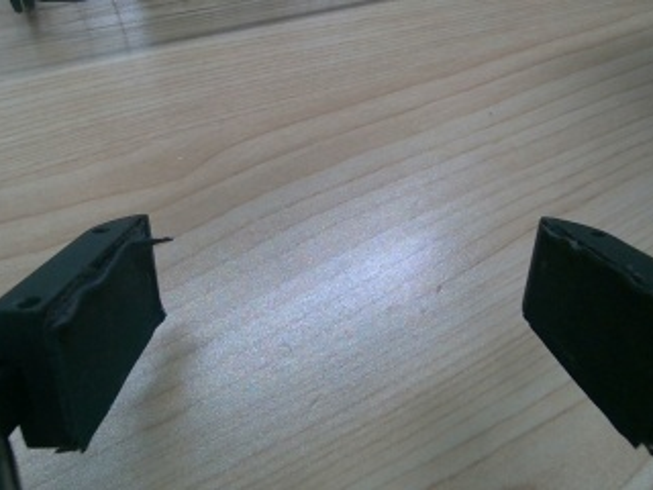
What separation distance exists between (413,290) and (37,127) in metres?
0.133

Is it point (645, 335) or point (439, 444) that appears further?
point (439, 444)

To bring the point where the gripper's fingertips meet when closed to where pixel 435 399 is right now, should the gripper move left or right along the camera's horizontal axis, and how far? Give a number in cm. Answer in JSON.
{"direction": "right", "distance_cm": 2.3}

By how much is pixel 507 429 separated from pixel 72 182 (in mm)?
145

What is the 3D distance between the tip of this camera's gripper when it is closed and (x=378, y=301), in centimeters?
2.2

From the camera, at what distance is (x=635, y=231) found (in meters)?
0.159

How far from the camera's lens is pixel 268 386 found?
0.115m

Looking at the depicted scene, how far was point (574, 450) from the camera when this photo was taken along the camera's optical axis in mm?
118

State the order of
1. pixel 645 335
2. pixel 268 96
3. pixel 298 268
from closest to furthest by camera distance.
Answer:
pixel 645 335
pixel 298 268
pixel 268 96

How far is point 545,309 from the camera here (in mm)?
93

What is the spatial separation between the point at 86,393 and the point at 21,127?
11.4 centimetres

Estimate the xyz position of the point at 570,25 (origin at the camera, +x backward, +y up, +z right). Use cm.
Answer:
(-21.9, 10.8, 11.9)

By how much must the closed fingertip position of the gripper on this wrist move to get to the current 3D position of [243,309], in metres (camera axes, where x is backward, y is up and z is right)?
(-0.010, -0.010, -0.030)

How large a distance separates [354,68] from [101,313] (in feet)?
0.473

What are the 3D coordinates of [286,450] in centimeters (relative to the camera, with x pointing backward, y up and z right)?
(-10.8, -5.0, -1.0)

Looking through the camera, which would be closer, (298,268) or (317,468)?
(317,468)

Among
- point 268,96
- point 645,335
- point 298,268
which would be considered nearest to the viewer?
point 645,335

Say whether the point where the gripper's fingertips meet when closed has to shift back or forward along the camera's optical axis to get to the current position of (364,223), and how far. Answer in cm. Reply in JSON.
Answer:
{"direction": "forward", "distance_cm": 3.0}

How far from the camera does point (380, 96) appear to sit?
174 millimetres

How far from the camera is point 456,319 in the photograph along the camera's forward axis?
13.2 centimetres

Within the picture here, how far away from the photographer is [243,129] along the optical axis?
0.512 ft

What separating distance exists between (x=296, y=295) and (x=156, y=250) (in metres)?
0.044

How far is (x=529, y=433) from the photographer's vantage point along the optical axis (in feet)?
0.389

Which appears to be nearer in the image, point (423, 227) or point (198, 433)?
point (198, 433)

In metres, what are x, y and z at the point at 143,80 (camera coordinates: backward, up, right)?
(-0.161, 0.061, -0.067)

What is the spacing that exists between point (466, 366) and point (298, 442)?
0.051 metres

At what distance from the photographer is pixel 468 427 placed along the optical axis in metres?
0.117
